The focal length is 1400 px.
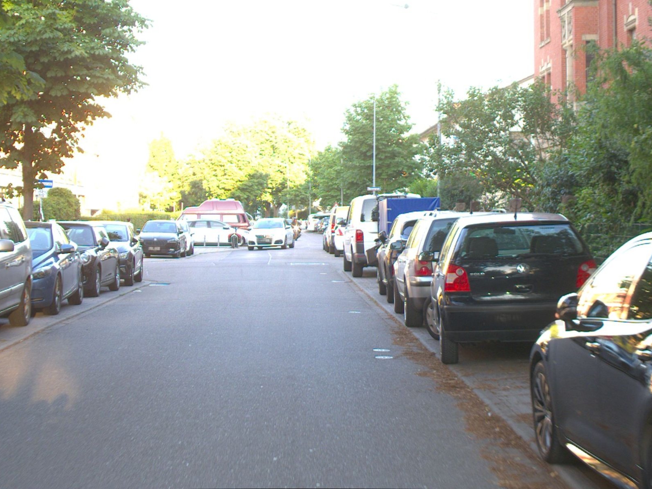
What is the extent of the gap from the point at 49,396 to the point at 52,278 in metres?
9.11

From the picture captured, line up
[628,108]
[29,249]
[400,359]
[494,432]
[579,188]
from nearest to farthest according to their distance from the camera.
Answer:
[494,432] → [400,359] → [29,249] → [628,108] → [579,188]

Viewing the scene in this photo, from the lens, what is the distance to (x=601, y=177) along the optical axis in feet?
77.9

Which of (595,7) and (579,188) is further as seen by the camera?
(595,7)

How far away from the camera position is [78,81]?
29688 mm

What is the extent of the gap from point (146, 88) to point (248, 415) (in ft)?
76.5

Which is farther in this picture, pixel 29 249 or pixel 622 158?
pixel 622 158

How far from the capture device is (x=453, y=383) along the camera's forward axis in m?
12.7

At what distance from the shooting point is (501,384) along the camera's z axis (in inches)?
487

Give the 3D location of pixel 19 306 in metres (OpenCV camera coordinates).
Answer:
(-3.86, 0.77, 17.50)

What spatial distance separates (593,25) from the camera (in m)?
49.5

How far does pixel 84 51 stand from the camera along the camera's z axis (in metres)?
28.9

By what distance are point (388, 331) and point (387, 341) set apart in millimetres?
1553

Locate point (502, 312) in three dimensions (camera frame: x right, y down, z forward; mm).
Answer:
(1679, 640, 13311)

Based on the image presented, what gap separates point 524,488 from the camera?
7978 mm

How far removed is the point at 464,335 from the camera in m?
13.4

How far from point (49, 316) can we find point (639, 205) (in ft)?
33.0

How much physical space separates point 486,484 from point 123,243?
21.1 metres

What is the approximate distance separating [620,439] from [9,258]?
9.95 m

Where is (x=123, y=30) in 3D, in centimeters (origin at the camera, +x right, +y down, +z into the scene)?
(-440, -460, 3018)

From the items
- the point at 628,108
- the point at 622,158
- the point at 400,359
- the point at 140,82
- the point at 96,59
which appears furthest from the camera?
the point at 140,82

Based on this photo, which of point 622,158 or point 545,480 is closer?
point 545,480

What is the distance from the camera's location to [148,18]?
3153cm
